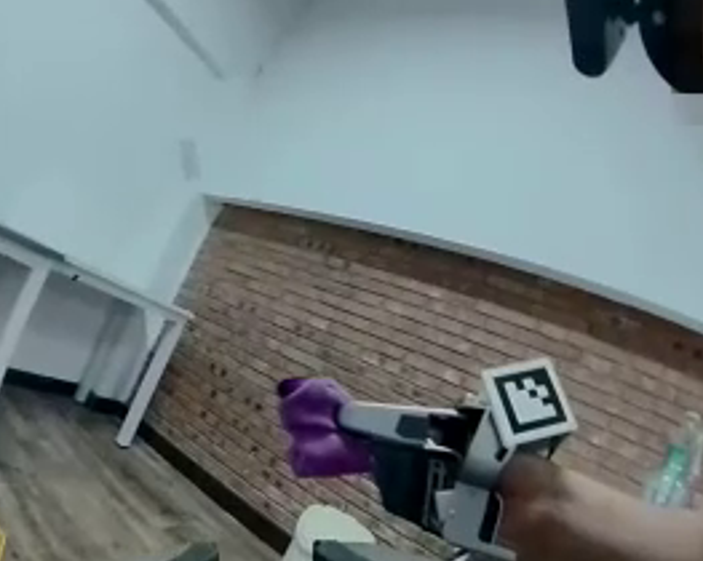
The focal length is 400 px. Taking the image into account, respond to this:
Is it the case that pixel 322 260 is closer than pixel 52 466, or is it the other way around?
pixel 52 466

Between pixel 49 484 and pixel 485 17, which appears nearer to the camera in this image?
pixel 49 484

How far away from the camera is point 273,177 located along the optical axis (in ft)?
6.876

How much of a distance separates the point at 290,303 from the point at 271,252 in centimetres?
32.4

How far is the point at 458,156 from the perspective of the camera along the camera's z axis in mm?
1755

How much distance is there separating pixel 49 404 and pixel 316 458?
78.85 inches

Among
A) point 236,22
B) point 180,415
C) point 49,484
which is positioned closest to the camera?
point 49,484

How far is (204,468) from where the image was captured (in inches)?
65.99

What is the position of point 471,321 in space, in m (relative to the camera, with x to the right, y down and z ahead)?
(0.469, 0.153, 1.579)

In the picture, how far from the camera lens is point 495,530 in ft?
0.910

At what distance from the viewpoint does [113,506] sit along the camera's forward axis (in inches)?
43.27

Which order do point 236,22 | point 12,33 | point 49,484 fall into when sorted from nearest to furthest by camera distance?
point 49,484
point 12,33
point 236,22

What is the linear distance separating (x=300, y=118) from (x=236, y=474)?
74.13 inches

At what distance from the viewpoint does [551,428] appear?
0.965ft

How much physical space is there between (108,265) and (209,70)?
126.8cm

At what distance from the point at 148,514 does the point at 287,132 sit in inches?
78.89

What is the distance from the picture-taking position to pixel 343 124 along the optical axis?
6.798 feet

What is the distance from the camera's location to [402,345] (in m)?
1.629

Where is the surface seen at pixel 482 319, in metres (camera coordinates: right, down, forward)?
(0.507, 0.141, 1.569)

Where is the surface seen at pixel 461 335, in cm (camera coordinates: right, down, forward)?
(42.7, 20.4, 157.0)

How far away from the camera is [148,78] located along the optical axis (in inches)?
72.64

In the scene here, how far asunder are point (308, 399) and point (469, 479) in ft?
0.470

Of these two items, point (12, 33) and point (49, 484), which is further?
point (12, 33)
